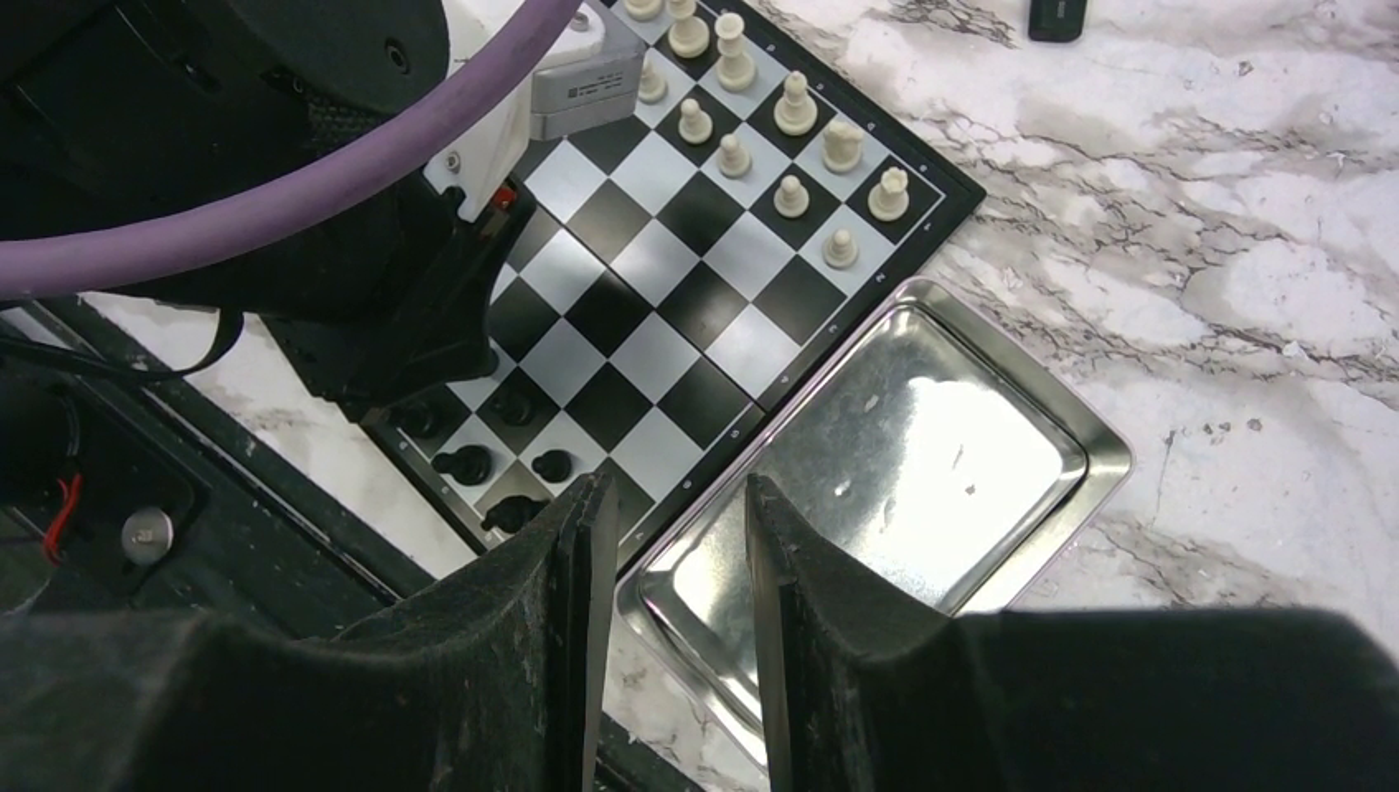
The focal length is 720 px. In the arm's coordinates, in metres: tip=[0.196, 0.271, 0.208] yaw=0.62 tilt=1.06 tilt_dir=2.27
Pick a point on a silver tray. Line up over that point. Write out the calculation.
Silver tray: pixel (944, 461)
Where the gripper would land: (752, 512)
Error right in the image ≈ 0.087 m
Error up in the image ≈ 0.022 m
Image right, in the arm's axes = (cos(yaw), sin(yaw)) = (cos(0.62), sin(0.62)) = (0.814, 0.581)
Image up, in the arm's axes = (-sin(yaw), cos(yaw)) = (-0.581, 0.814)
Move = error right × image right + error up × image up = 0.087 × (0.814, 0.581) + 0.022 × (-0.581, 0.814) = (0.058, 0.068) m
New position = tip + move = (0.196, 0.271) + (0.058, 0.068) = (0.254, 0.339) m
Distance to move = √(0.058² + 0.068²) = 0.089 m
Lined up already (within 0.02 m)? 0.089 ≥ 0.02, so no
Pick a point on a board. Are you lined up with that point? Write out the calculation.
Board: pixel (672, 304)
Where the gripper would land: (752, 512)
Error right in the image ≈ -0.035 m
Error up in the image ≈ 0.096 m
Image right, in the arm's axes = (cos(yaw), sin(yaw)) = (cos(0.62), sin(0.62)) = (0.814, 0.581)
Image up, in the arm's axes = (-sin(yaw), cos(yaw)) = (-0.581, 0.814)
Move = error right × image right + error up × image up = -0.035 × (0.814, 0.581) + 0.096 × (-0.581, 0.814) = (-0.084, 0.058) m
New position = tip + move = (0.196, 0.271) + (-0.084, 0.058) = (0.112, 0.329) m
Distance to move = √((-0.084)² + 0.058²) = 0.102 m
Lined up (within 0.02 m)? 0.102 ≥ 0.02, so no
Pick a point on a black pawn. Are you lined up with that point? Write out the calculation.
Black pawn: pixel (464, 462)
Where the gripper would land: (752, 512)
Error right in the image ≈ -0.131 m
Error up in the image ≈ 0.023 m
Image right, in the arm's axes = (cos(yaw), sin(yaw)) = (cos(0.62), sin(0.62)) = (0.814, 0.581)
Image up, in the arm's axes = (-sin(yaw), cos(yaw)) = (-0.581, 0.814)
Move = error right × image right + error up × image up = -0.131 × (0.814, 0.581) + 0.023 × (-0.581, 0.814) = (-0.120, -0.057) m
New position = tip + move = (0.196, 0.271) + (-0.120, -0.057) = (0.076, 0.214) m
Distance to move = √((-0.120)² + (-0.057)²) = 0.133 m
Lined up (within 0.02 m)? 0.133 ≥ 0.02, so no
